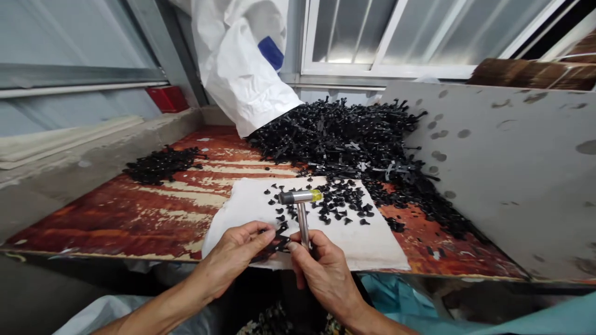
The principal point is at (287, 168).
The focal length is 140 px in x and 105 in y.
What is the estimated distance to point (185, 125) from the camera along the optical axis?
707 mm

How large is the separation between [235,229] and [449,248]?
39.8 centimetres

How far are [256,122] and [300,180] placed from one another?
290 millimetres

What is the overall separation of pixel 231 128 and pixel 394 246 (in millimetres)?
890

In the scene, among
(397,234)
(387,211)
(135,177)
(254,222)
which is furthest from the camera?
(135,177)

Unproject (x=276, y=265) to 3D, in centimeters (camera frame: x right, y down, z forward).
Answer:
(-1.8, 21.3, 24.0)

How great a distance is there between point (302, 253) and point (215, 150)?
56.2 centimetres

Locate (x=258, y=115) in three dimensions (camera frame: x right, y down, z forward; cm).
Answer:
(-9.4, -22.6, 46.4)

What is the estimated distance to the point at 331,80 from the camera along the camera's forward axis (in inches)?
28.54

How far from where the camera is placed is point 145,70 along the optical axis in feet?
1.917

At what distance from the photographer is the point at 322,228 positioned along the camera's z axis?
0.287 meters

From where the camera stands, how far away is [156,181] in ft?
1.357

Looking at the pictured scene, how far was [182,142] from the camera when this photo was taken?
642 millimetres

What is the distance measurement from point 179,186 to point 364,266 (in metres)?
0.488

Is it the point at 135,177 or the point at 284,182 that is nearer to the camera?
the point at 284,182

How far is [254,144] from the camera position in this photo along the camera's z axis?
63.3 cm

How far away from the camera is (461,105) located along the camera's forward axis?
34.0cm

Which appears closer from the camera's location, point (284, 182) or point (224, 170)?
point (284, 182)

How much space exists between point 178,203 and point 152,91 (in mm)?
704

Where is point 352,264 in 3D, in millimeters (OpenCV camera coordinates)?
(108, 213, 242)

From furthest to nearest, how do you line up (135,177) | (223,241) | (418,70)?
(418,70), (135,177), (223,241)

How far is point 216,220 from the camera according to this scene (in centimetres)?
29.9
